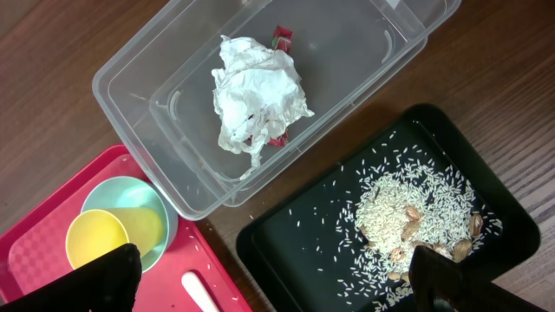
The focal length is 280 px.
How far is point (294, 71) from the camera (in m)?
0.314
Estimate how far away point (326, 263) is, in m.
0.340
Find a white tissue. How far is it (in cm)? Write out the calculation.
Location: (258, 92)
Edge pixels: (218, 113), (298, 81)
Size in pixels = sqrt((298 - 218)^2 + (113 - 81)^2) = 86 px
True size: about 9.9 cm
Distance from the camera = focal length * true size / size in pixels = 280 * 9.9 / 86 = 32.2 cm
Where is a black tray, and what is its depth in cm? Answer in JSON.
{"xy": [282, 259], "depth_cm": 34.9}
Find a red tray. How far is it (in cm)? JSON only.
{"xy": [33, 260], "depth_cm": 40.2}
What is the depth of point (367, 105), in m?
0.342
